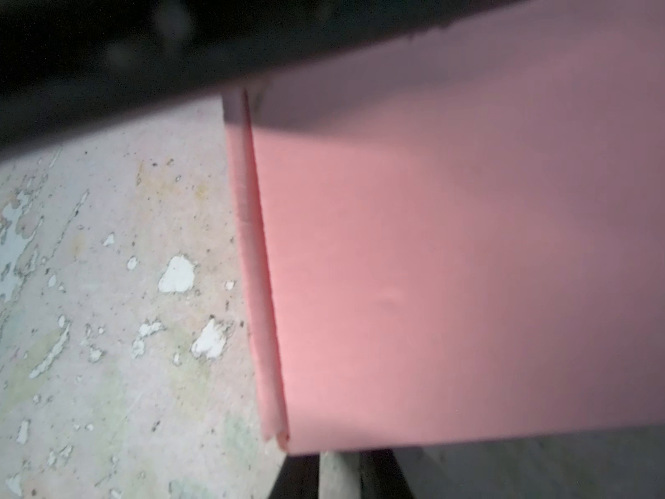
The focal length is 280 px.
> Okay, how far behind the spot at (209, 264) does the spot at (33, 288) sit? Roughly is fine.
40 mm farther.
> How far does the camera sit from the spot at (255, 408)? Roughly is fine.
Approximately 110 mm.
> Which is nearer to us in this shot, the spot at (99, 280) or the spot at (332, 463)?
The closer one is the spot at (332, 463).
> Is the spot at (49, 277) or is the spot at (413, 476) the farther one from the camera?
The spot at (49, 277), it's more distant.
